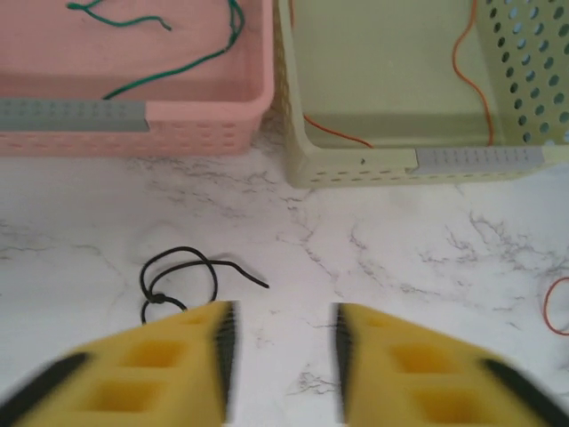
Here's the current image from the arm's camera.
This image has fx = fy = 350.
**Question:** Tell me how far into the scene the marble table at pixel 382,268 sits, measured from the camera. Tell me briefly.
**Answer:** The marble table at pixel 382,268 sits about 0.254 metres away.

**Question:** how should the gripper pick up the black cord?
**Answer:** close the fingers gently around the knotted part, since it's thicker and easier to grab than the loose end.

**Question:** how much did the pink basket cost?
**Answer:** i can't tell its price from a photo.

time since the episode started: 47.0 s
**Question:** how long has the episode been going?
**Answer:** it's been going for 47.0 s.

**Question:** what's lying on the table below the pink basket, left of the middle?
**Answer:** it's a thin black cord with a knot in it.

